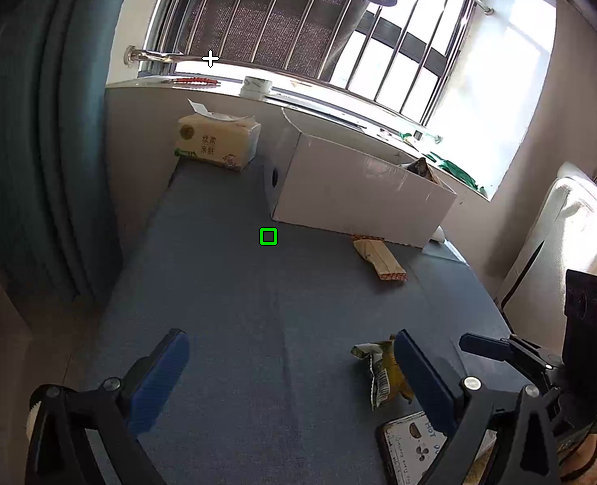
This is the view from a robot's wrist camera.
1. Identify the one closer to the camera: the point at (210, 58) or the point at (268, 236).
point at (268, 236)
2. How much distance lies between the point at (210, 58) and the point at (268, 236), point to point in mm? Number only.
842
